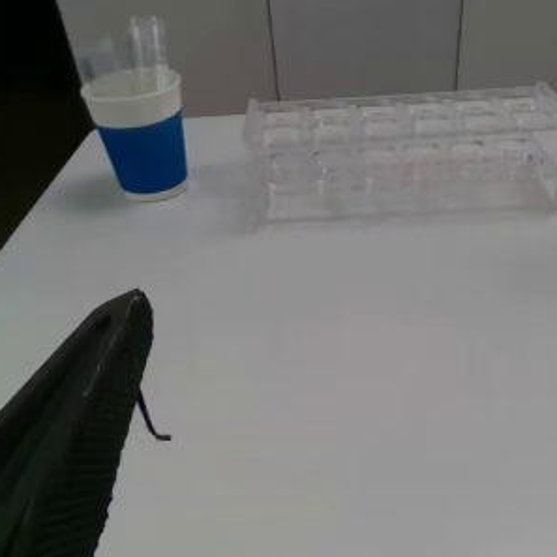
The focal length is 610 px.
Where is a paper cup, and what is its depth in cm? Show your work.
Position in the image: (134, 109)
Endpoints: (129, 73), (140, 200)
Size in pixels = √((140 - 129)² + (200 - 73)²) = 127 px
True size ≈ 10.1 cm
Depth = focal length × true size / size in pixels = 610 × 10.1 / 127 = 48.5 cm
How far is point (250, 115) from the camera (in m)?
0.467
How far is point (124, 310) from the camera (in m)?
0.105
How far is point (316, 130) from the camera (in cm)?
45.6
